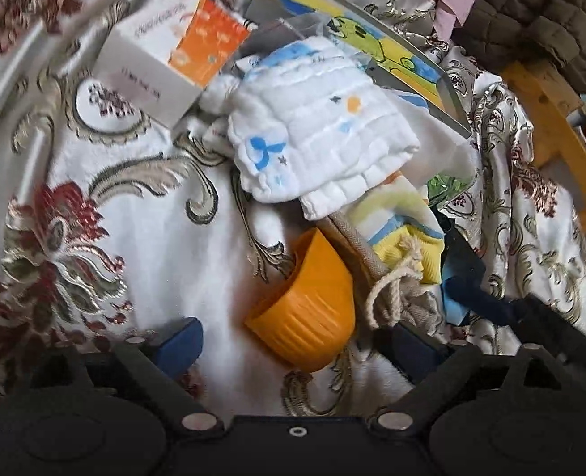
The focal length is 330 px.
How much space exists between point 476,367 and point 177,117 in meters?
0.203

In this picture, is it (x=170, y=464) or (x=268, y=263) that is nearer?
(x=170, y=464)

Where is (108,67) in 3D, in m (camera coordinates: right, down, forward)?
(-0.116, -0.108, 0.168)

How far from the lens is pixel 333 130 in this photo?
196 millimetres

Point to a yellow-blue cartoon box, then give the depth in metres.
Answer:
(388, 48), 0.529 metres

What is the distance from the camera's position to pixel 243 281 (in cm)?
17.7

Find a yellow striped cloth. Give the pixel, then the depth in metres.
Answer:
(402, 232), 0.231 metres

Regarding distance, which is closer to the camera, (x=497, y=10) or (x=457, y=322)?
(x=457, y=322)

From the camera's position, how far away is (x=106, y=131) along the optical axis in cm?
15.8

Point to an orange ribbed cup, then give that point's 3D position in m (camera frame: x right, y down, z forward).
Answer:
(307,312), at (0.007, 0.034, 0.152)

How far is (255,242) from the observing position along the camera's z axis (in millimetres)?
198

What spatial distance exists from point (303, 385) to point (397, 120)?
0.183 m

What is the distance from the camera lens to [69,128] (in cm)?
14.1

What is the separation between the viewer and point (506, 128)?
505 mm

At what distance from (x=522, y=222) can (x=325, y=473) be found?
0.417 metres

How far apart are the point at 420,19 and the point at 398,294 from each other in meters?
0.698

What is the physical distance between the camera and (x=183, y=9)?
20.2 centimetres

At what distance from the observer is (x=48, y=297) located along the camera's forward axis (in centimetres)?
10.9

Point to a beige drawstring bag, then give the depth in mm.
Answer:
[397,290], 190 mm

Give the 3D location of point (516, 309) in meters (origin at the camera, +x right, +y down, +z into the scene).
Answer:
(0.154, 0.049, 0.190)

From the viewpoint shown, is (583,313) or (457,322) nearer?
(457,322)

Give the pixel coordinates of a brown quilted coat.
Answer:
(554,21)

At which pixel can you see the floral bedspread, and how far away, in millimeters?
(115,214), 140 millimeters
